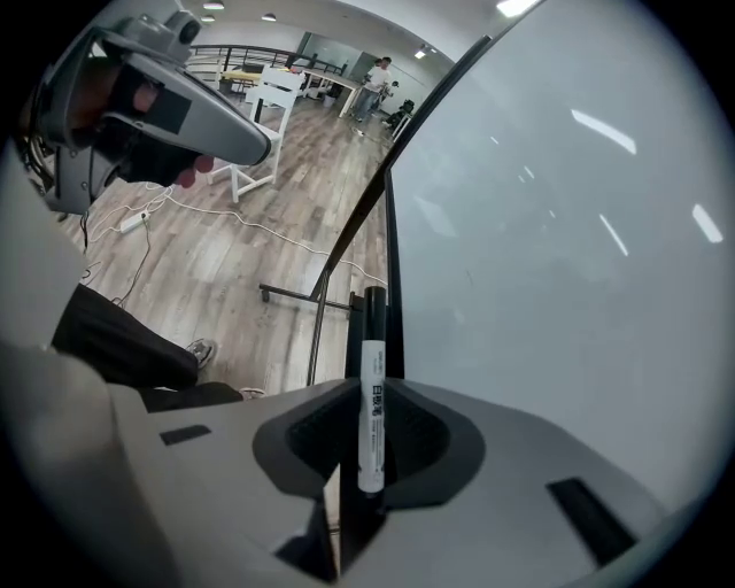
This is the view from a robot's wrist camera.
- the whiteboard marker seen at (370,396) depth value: 109 mm.
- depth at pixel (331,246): 1222 mm.
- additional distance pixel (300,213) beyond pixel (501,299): 1120 mm.
